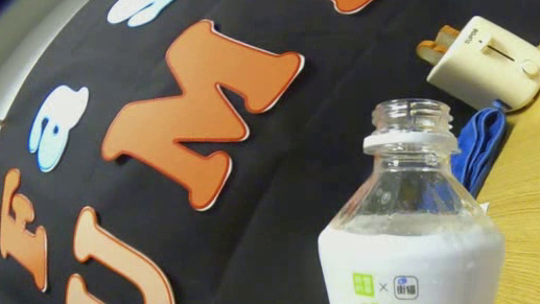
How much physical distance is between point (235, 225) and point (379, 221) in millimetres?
488

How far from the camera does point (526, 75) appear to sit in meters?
0.350

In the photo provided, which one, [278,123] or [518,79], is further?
[278,123]

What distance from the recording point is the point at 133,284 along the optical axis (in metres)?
0.567

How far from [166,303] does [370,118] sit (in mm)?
520

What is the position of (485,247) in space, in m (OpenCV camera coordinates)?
(0.052, 0.025, 0.066)

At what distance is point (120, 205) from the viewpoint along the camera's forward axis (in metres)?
0.600

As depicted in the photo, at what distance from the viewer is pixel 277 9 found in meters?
0.623

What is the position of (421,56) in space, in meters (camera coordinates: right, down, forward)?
(0.237, -0.201, 0.523)

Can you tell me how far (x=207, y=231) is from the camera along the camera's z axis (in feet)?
1.812

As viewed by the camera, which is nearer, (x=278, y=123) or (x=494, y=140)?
(x=494, y=140)

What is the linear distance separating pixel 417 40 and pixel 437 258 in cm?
61.2

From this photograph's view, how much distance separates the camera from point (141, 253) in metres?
0.573

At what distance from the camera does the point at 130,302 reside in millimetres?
563

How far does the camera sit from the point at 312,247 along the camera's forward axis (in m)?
0.523

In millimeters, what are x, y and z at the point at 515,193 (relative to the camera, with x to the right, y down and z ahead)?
(245, 36, 270)

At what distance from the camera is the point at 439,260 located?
65mm

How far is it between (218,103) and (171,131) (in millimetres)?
98

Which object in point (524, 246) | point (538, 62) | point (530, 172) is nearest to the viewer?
point (524, 246)

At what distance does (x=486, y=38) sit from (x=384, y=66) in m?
0.222

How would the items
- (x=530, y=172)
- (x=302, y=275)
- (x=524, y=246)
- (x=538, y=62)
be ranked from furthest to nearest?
(x=302, y=275) → (x=538, y=62) → (x=530, y=172) → (x=524, y=246)

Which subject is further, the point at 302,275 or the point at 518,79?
the point at 302,275

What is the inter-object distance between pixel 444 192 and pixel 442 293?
0.104ft
